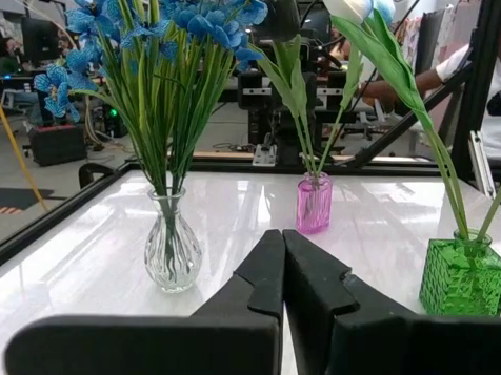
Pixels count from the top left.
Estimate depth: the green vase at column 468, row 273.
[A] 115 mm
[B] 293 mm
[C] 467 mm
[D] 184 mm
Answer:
[B] 293 mm
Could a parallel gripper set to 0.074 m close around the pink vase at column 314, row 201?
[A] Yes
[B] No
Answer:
[A] Yes
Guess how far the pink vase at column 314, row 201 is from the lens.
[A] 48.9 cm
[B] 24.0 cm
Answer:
[A] 48.9 cm
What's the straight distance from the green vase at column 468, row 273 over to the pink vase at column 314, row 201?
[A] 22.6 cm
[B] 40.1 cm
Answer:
[A] 22.6 cm
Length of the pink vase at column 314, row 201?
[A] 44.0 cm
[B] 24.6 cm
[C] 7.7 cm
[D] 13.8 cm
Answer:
[C] 7.7 cm
